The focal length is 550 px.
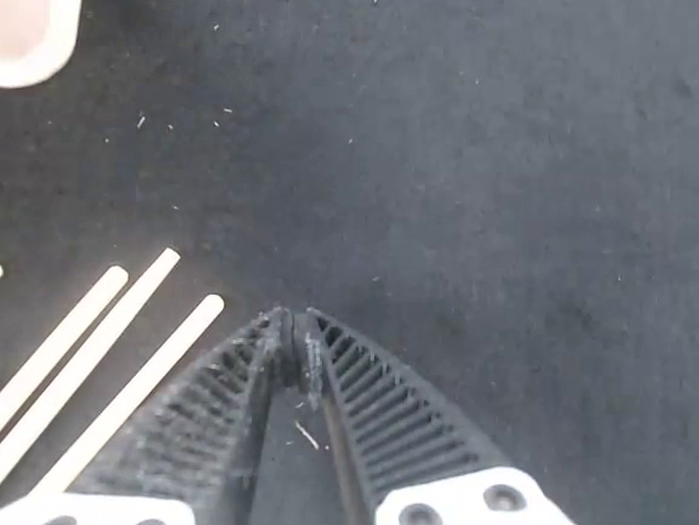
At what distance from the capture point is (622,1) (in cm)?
20.7

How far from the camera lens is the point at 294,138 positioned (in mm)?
172

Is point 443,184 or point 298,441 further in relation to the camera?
point 443,184

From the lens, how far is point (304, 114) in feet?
0.571

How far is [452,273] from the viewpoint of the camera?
171 mm

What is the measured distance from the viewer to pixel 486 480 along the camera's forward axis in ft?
0.266

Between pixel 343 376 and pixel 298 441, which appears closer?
pixel 343 376

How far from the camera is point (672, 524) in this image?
0.544 feet

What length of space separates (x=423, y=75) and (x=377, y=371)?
115 mm

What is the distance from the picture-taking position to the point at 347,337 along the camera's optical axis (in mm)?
120

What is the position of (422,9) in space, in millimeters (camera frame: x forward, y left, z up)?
(190, -25, 88)

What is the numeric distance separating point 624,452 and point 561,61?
132 mm

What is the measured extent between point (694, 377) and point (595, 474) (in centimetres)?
4.7

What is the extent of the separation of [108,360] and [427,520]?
0.339 ft

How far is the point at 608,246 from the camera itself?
0.183 metres

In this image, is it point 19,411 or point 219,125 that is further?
point 219,125

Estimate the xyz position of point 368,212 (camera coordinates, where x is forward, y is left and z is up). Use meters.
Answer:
(0.171, -0.006, 0.015)
